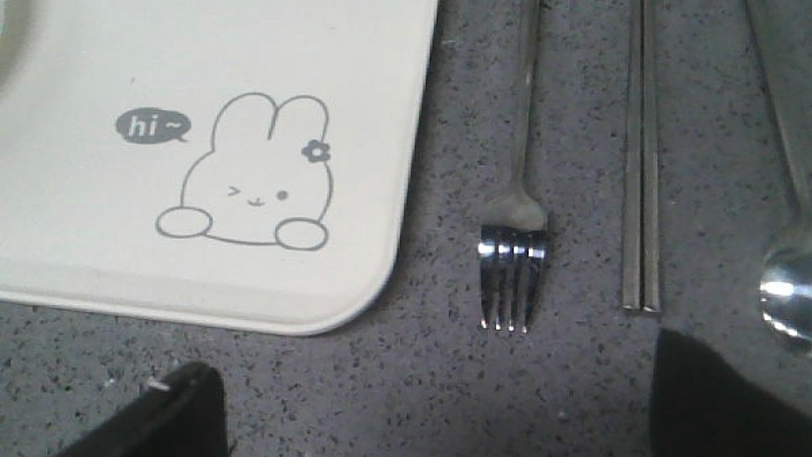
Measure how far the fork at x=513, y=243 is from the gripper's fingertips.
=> 0.139 meters
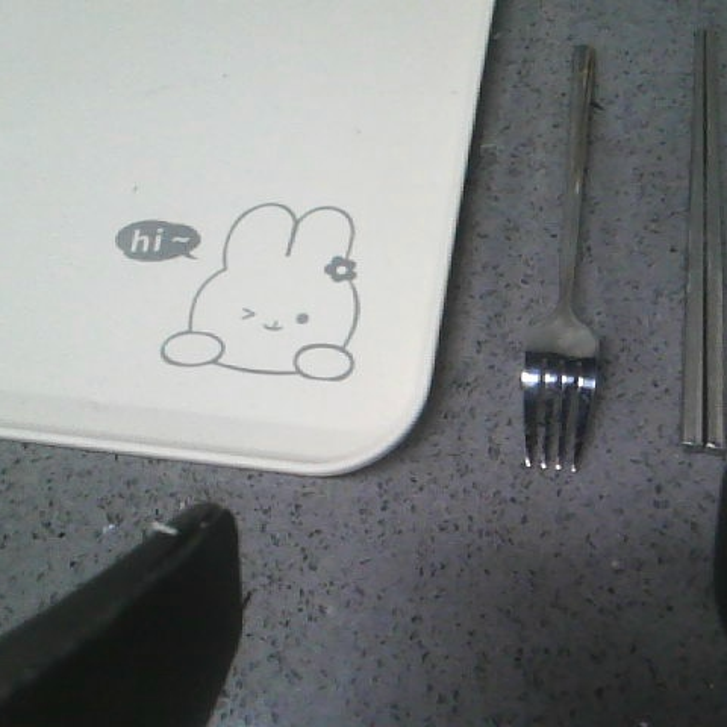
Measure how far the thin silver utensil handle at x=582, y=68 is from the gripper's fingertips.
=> 0.250 meters
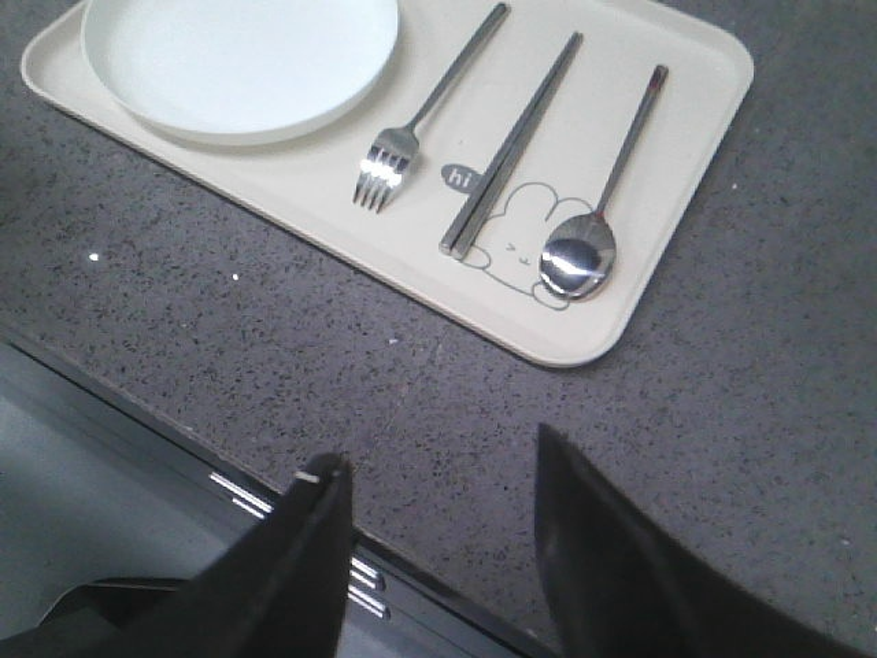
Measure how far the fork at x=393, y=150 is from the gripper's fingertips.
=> 0.282 meters
